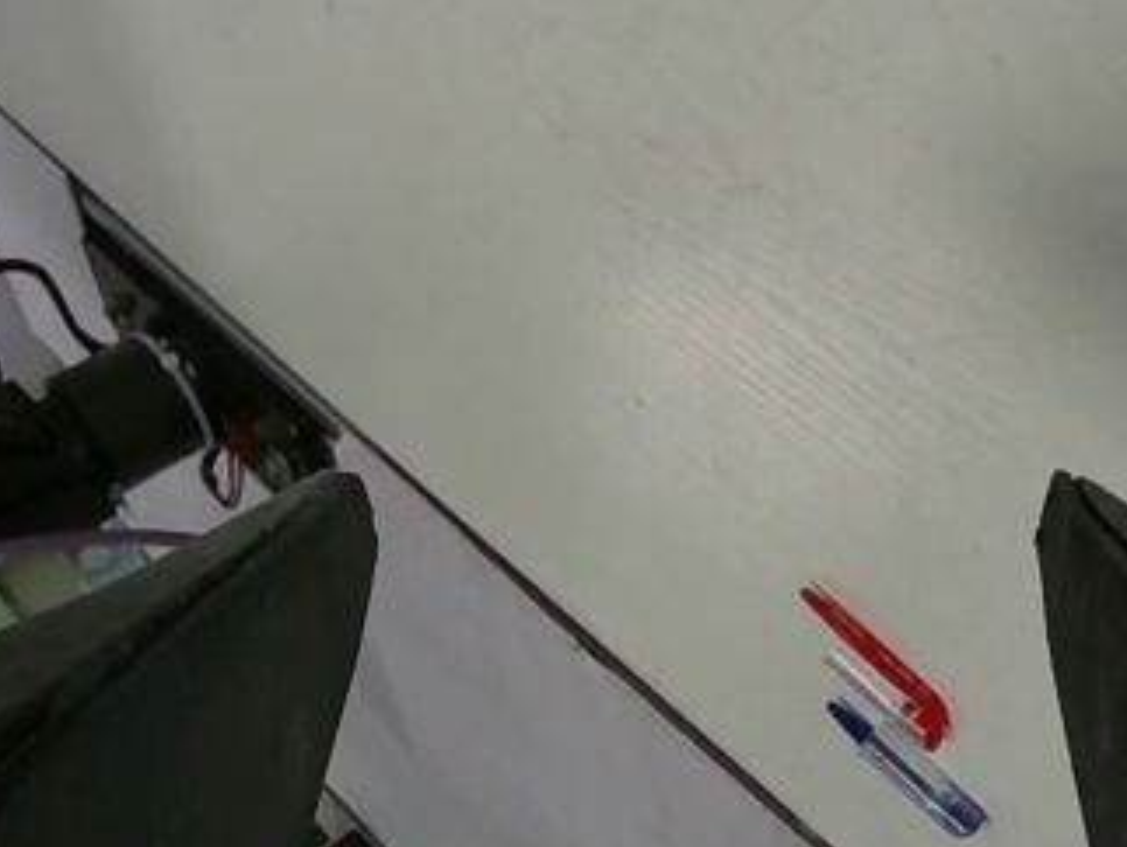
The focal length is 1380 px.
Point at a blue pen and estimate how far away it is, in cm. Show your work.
Pixel: (908, 764)
Opposite edges: (836, 702), (977, 828)
Apparent span = √((977 − 836)² + (828 − 702)²) = 189 px
True span ≈ 4.9 cm
Depth = focal length × true span ÷ apparent span = 1380 × 4.9 ÷ 189 = 35.8 cm
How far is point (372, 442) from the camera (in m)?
0.542
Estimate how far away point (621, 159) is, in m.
0.325
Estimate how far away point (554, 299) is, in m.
0.380
